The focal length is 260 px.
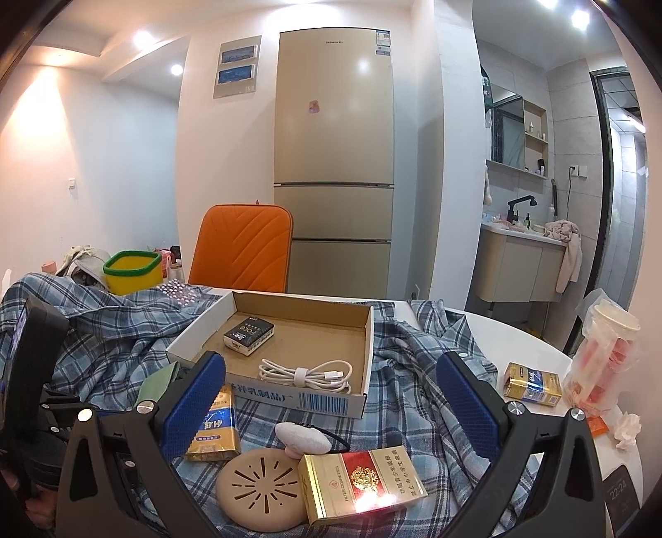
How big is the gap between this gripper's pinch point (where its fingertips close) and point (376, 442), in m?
0.15

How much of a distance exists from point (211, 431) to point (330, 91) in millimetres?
1167

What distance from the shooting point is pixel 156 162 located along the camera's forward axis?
7.835ft

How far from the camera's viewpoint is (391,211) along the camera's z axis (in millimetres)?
1042

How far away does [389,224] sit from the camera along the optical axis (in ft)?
3.49

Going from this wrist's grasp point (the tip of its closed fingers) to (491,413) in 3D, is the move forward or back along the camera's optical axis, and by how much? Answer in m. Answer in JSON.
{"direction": "back", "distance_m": 0.069}

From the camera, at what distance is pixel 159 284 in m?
0.45

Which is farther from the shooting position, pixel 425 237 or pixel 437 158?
pixel 425 237

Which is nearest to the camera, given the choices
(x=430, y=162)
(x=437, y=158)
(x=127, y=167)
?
(x=437, y=158)

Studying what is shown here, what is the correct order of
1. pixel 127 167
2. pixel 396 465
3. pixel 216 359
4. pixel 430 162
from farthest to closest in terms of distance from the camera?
pixel 127 167 > pixel 430 162 > pixel 396 465 > pixel 216 359

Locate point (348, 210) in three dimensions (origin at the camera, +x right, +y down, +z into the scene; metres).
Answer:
(0.075, -0.290, 1.051)

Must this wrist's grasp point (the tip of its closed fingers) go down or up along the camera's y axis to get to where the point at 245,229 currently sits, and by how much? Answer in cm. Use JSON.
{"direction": "up", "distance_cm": 16.0}

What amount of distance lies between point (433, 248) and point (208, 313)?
1.13 m

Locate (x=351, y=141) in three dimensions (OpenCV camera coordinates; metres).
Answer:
(0.088, -0.575, 0.947)

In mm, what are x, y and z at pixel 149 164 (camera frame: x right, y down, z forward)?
(-2230, -1408, 2302)

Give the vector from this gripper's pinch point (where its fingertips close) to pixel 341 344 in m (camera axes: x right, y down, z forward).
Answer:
(0.014, 0.057, 0.225)

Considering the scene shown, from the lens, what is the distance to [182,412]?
0.07 metres

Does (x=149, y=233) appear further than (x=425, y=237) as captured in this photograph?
Yes

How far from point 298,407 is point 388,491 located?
0.13 m

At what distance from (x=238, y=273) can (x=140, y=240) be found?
9.188ft

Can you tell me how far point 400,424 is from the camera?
0.22m

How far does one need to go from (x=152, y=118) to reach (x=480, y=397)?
12.023 feet

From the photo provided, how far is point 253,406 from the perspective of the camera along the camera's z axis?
243mm

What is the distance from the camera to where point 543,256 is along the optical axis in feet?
3.61

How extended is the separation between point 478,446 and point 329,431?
18.8 cm

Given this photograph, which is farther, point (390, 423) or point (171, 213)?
point (171, 213)

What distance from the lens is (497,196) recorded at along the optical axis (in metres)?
1.41
